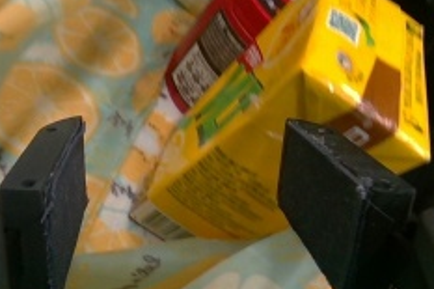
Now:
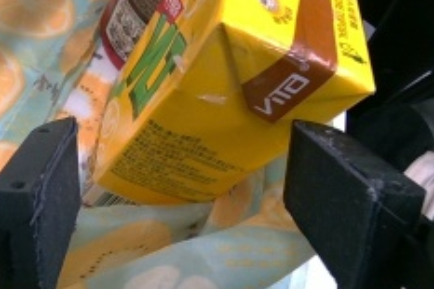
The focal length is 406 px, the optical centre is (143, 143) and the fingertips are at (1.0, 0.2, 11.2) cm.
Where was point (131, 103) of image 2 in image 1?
[198, 135]
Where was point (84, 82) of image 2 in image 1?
[152, 120]
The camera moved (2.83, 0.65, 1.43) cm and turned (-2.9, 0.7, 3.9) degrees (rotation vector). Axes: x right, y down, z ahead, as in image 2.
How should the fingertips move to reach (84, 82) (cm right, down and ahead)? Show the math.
In image 1: (152, 120)
Lens distortion: small
Without the rotation = (152, 120) rotated by (2.9, -0.7, -3.9) degrees = (145, 99)
Parallax in x = 145 - 84 = 61 px
Pixels from centre = 145 - 143 = 2 px
Depth = (focal length * move right - pixels from centre * move ahead) / parallax = (406 * 2.83 - 2 * 1.43) / 61 = (1148.98 - 2.86) / 61 = 1146.12 / 61 = 18.8 cm
Right of the camera = (x - centre x) * depth / focal length = (84 - 143) * 18.8 / 406 = -2.7 cm
Down from the camera = (y - centre y) * depth / focal length = (82 - 143) * 18.8 / 406 = -2.8 cm
Offset = (right, down, depth) - fingertips = (-2.7, -2.8, 18.8) - (1.0, 0.2, 11.2) = (-3.7, -3.0, 7.6) cm
Is that point where the fingertips would close? no
